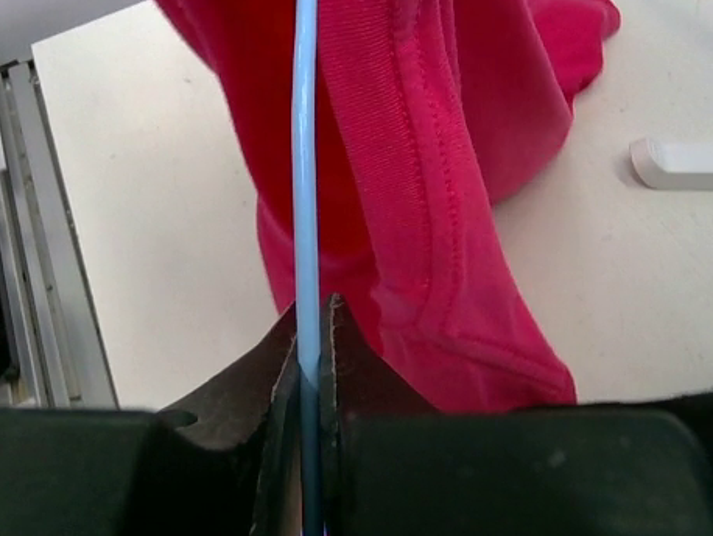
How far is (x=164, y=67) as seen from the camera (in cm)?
58.6

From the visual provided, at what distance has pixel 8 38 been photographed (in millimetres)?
649

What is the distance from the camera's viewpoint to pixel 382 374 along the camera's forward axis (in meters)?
0.09

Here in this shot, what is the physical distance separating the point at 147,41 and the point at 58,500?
66.3 cm

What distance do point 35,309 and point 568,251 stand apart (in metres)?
0.40

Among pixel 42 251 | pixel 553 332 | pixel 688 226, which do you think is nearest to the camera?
pixel 553 332

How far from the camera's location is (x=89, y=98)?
575 millimetres

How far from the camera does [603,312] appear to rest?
15.84 inches

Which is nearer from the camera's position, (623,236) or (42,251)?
(623,236)

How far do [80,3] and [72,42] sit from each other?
6.4 centimetres

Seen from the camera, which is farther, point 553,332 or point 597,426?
point 553,332

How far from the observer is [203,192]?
496 mm

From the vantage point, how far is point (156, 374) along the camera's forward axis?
415 mm

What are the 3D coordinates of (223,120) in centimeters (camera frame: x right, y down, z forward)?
(-11.9, -13.2, 53.7)

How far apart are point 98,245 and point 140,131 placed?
12.3 centimetres

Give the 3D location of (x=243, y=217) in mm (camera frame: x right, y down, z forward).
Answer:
(-89, -40, 478)

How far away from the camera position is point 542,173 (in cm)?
46.6

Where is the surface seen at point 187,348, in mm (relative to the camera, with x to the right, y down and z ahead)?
(-117, 55, 423)

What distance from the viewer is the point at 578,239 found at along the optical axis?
433mm

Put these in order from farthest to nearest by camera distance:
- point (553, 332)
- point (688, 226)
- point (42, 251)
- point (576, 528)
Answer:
point (42, 251) > point (688, 226) > point (553, 332) > point (576, 528)

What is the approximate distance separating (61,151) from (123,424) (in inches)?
22.81

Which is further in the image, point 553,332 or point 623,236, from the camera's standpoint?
point 623,236

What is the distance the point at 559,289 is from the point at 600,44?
0.23m
